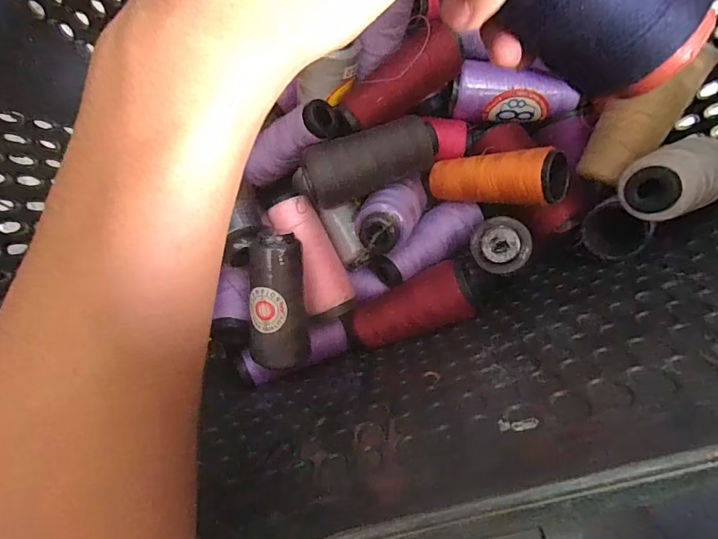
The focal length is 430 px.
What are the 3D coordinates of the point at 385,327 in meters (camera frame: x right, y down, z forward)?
(0.022, 0.050, 0.380)

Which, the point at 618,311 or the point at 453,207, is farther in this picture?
the point at 453,207

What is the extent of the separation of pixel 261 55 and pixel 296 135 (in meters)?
0.261

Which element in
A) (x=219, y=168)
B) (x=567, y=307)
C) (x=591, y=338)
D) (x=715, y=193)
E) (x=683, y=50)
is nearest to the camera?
(x=219, y=168)

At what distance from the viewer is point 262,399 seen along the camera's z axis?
40.4 centimetres

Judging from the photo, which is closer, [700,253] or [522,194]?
[700,253]

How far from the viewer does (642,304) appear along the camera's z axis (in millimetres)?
251

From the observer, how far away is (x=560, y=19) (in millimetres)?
169

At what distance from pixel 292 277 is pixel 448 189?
15.9cm

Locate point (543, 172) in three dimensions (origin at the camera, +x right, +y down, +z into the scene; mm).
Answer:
(134, -71, 329)

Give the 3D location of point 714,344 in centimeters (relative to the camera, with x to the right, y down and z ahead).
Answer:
(14.4, 3.1, 18.7)

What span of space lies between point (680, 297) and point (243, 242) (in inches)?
11.96

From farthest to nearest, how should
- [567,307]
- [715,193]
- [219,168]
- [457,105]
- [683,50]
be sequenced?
[457,105]
[715,193]
[567,307]
[683,50]
[219,168]

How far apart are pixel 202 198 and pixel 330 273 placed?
27.3 centimetres

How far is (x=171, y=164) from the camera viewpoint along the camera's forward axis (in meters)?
0.105

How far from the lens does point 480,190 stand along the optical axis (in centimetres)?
36.7

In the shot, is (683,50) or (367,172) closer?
(683,50)

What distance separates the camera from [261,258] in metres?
0.349

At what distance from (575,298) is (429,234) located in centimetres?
13.2

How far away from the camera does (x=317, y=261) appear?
0.382 m

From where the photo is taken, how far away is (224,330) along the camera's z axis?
38.2 centimetres

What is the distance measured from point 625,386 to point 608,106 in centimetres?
26.2

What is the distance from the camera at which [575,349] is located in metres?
0.228
